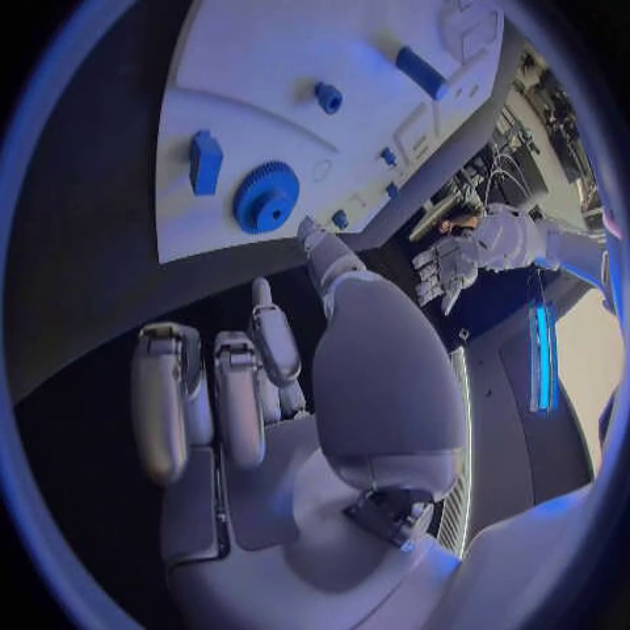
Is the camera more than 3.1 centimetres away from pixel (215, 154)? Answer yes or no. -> Yes.
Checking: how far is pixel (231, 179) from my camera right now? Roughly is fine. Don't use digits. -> Eleven centimetres.
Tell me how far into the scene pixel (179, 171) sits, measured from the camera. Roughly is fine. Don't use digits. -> Eight centimetres.
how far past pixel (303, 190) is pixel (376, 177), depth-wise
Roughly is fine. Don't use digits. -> Six centimetres.
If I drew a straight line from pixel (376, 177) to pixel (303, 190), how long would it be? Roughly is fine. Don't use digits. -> Thirteen centimetres.
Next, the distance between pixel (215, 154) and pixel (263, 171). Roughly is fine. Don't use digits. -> Six centimetres.
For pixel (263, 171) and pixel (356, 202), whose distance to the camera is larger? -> Pixel (356, 202).
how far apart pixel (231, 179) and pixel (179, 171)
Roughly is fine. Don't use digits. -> Four centimetres.
